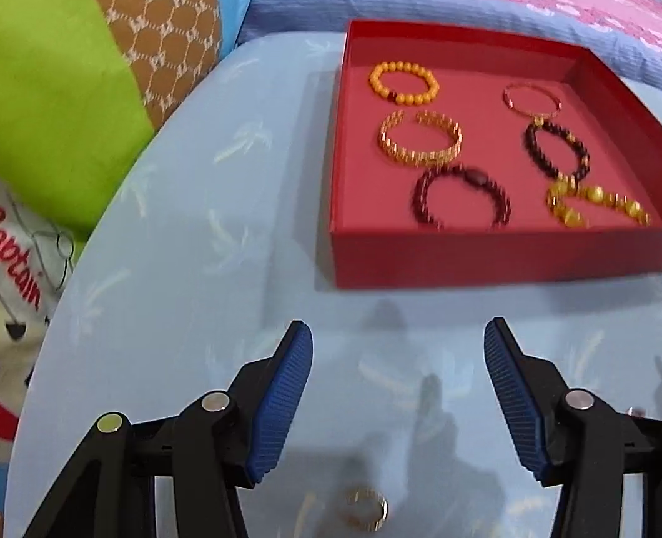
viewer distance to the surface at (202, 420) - 7.7 cm.
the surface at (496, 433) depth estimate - 14.8 cm.
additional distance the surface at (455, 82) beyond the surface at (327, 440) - 14.7 cm.
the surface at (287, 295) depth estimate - 19.4 cm.
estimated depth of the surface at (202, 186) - 24.1 cm.
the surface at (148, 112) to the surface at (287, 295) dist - 20.7 cm.
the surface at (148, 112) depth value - 27.5 cm.
